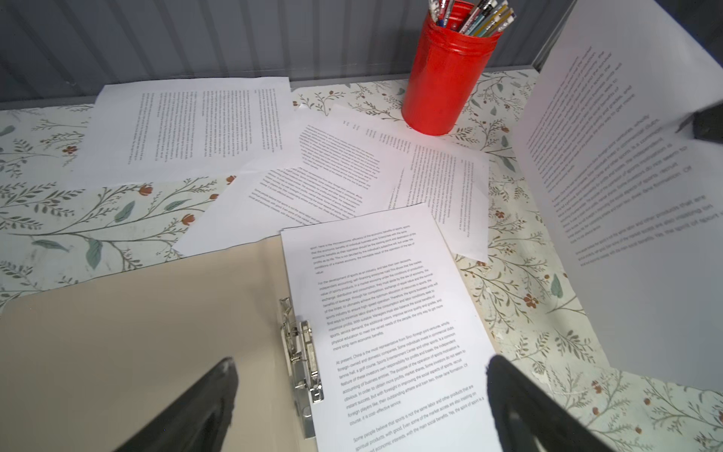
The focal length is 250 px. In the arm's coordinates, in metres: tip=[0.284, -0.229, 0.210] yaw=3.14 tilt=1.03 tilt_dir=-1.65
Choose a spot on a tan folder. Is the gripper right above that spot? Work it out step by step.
Tan folder: pixel (136, 332)
Where the gripper would land: (335, 387)
Gap right in the picture ≈ -0.204 m
Gap up in the picture ≈ 0.047 m
Picture right, in the arm's axes = (cos(yaw), sin(yaw)) = (cos(3.14), sin(3.14)) = (-1.000, 0.002)
Picture up, in the arm's axes = (-sin(yaw), cos(yaw)) = (-0.002, -1.000)
Move = gap right * picture right + gap up * picture up = -0.204 * (-1.000, 0.002) + 0.047 * (-0.002, -1.000) = (0.204, -0.047) m
Goal = tip + move = (0.284, -0.229) + (0.204, -0.047) = (0.488, -0.276) m
Distance to move = sqrt(0.204^2 + (-0.047)^2) = 0.209 m
Lined up (within 0.02 m)? 0.209 >= 0.02, so no
